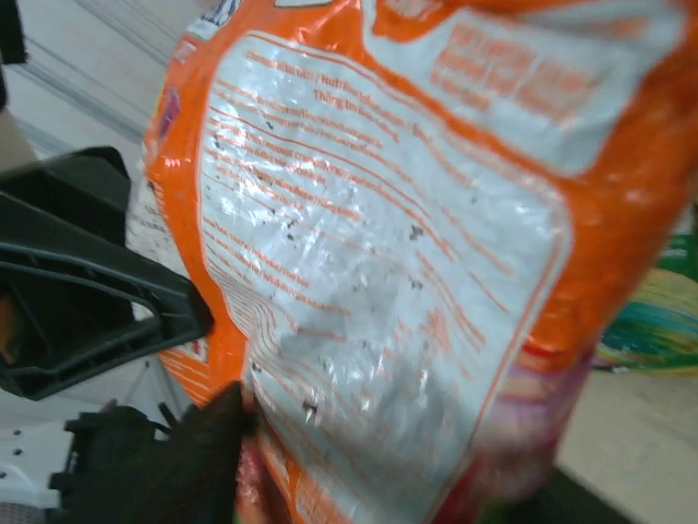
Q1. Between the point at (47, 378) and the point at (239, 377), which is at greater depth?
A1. the point at (47, 378)

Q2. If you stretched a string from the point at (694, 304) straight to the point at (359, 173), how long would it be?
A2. 8.9 inches

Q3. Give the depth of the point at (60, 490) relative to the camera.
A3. 13.7 inches

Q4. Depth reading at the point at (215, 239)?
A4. 3.2 inches

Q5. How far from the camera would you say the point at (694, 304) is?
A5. 8.3 inches

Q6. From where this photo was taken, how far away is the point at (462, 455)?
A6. 2.4 inches

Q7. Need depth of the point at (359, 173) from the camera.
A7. 2.7 inches

